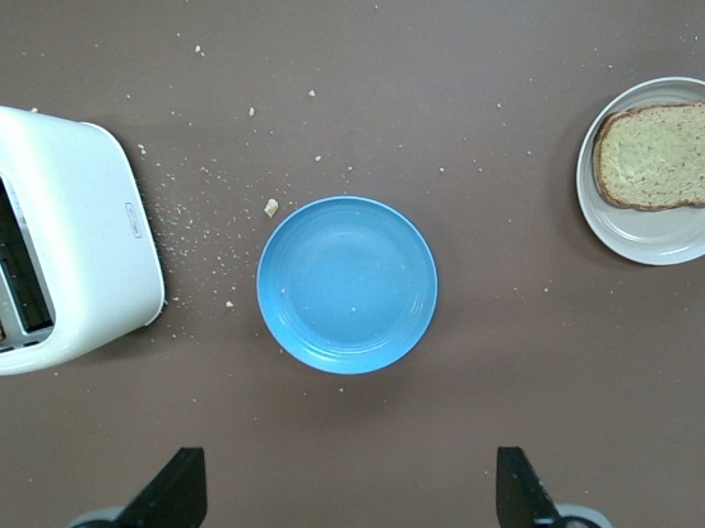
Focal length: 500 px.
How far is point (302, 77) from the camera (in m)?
0.533
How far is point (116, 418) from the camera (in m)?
0.591
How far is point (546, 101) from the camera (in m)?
0.537
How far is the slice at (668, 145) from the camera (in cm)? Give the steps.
Physical span ≈ 10.7 cm
Opposite edges: (665, 105), (673, 206)
Span in pixels = √((673 - 665)² + (206 - 105)²) = 101 px
Depth = focal length × physical span / span in pixels = 500 × 10.7 / 101 = 53.0 cm
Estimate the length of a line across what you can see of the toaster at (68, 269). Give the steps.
Physical span ≈ 22.3 cm
Opposite edges: (68, 120), (68, 360)
Span in pixels = 360 - 120 = 240 px
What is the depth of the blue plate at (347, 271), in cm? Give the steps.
Physical span ≈ 19.8 cm
Opposite edges: (256, 285), (436, 285)
Span in pixels = 436 - 256 = 180 px
Depth = focal length × physical span / span in pixels = 500 × 19.8 / 180 = 55.0 cm
